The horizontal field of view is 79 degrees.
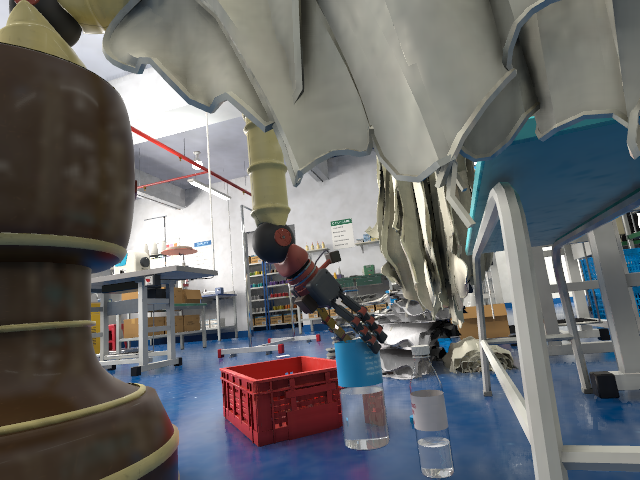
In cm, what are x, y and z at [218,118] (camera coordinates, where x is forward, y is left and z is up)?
(465.2, 120.7, 144.5)

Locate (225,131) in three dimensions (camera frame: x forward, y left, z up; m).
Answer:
(6.237, 1.507, 1.730)

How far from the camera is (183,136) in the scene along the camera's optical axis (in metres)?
6.26

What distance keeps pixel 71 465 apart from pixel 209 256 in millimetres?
7960

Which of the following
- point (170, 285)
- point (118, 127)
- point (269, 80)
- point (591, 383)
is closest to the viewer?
point (269, 80)

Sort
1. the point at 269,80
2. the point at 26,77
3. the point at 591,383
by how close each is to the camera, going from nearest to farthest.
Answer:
the point at 269,80, the point at 26,77, the point at 591,383

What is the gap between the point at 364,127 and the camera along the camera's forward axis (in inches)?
8.61

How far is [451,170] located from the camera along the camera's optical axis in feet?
0.57

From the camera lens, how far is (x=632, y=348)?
110.2cm

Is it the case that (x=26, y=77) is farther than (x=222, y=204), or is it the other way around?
(x=222, y=204)

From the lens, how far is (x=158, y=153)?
6.78 meters

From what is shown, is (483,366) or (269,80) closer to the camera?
(269,80)

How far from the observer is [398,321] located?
194.7 cm

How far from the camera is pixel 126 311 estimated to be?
3455mm

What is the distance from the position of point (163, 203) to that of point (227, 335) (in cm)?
301.6

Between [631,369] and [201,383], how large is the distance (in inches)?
75.04

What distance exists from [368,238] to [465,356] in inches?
213.04

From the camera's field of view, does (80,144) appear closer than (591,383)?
Yes

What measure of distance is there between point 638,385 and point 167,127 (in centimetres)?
489.5

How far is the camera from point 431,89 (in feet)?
0.59

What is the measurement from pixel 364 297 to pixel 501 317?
4.442ft

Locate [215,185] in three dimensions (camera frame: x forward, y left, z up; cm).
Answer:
(844.5, 225.6, 117.7)

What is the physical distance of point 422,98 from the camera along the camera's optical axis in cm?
18.1
